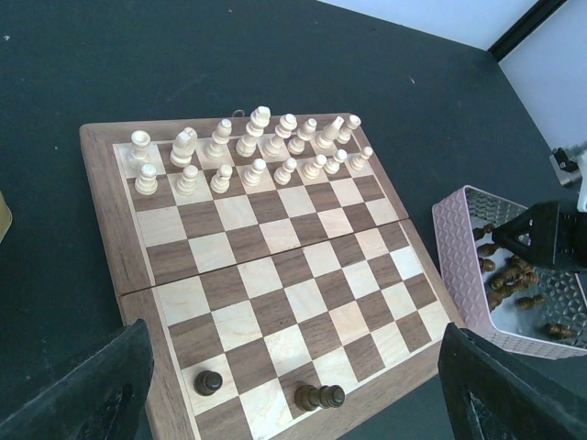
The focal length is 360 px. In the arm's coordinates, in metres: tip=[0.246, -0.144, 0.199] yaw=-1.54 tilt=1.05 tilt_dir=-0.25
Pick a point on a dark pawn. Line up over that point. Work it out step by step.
Dark pawn: pixel (208, 380)
Spot straight below the gripper: (186, 397)
Gap right in the image: about 0.007 m
Gap up in the image: about 0.008 m
Image right, in the arm's axes = (cos(yaw), sin(yaw)) = (cos(-1.54), sin(-1.54)) = (0.031, -1.000)
Image up, in the arm's axes = (-sin(yaw), cos(yaw)) = (1.000, 0.031)
Move = gap right * image right + gap up * image up = 0.007 * (0.031, -1.000) + 0.008 * (1.000, 0.031) = (0.008, -0.007) m
Target = tip + move = (0.246, -0.144) + (0.008, -0.007) = (0.254, -0.151) m
Distance to move = sqrt(0.008^2 + (-0.007)^2) = 0.011 m
Lined up before moving (within 0.02 m)? 0.011 < 0.02, so yes
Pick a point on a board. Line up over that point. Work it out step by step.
Board: pixel (271, 286)
Spot straight below the gripper: (186, 397)
Gap right in the image: about 0.054 m
Gap up in the image: about 0.082 m
Image right, in the arm's axes = (cos(yaw), sin(yaw)) = (cos(-1.54), sin(-1.54)) = (0.031, -1.000)
Image up, in the arm's axes = (-sin(yaw), cos(yaw)) = (1.000, 0.031)
Move = gap right * image right + gap up * image up = 0.054 * (0.031, -1.000) + 0.082 * (1.000, 0.031) = (0.084, -0.051) m
Target = tip + move = (0.246, -0.144) + (0.084, -0.051) = (0.330, -0.195) m
Distance to move = sqrt(0.084^2 + (-0.051)^2) = 0.098 m
Lined up before moving (within 0.02 m)? 0.098 >= 0.02, so no
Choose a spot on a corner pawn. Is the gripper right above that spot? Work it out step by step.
Corner pawn: pixel (145, 183)
Spot straight below the gripper: (186, 397)
Gap right in the image: about -0.055 m
Gap up in the image: about 0.141 m
Image right, in the arm's axes = (cos(yaw), sin(yaw)) = (cos(-1.54), sin(-1.54)) = (0.031, -1.000)
Image up, in the arm's axes = (-sin(yaw), cos(yaw)) = (1.000, 0.031)
Move = gap right * image right + gap up * image up = -0.055 * (0.031, -1.000) + 0.141 * (1.000, 0.031) = (0.139, 0.059) m
Target = tip + move = (0.246, -0.144) + (0.139, 0.059) = (0.385, -0.085) m
Distance to move = sqrt(0.139^2 + 0.059^2) = 0.151 m
Lined up (within 0.02 m)? 0.151 >= 0.02, so no
